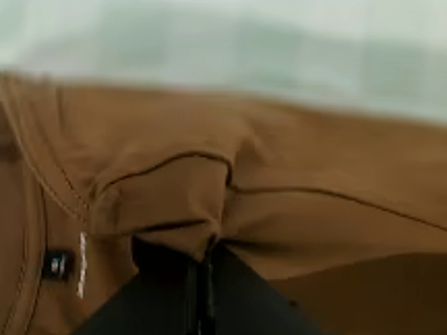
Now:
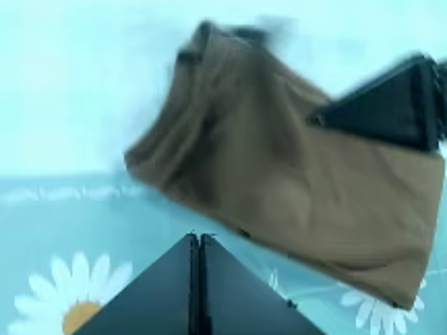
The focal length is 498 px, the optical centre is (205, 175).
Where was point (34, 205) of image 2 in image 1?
out of view
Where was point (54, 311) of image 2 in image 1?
out of view
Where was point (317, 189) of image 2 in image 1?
out of view
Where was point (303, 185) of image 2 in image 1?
out of view
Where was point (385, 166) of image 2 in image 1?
out of view
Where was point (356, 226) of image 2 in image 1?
out of view
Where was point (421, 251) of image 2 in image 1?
out of view
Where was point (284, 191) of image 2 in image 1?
out of view
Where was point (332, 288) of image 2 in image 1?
out of view
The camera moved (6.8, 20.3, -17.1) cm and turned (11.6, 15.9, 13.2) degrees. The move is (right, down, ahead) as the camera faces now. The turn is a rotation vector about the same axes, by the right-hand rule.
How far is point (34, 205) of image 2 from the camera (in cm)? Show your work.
Same point in image 1: out of view, so can't triangulate
Depth: about 40.9 cm
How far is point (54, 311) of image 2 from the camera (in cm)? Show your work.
Same point in image 1: out of view, so can't triangulate
Depth: about 39.4 cm
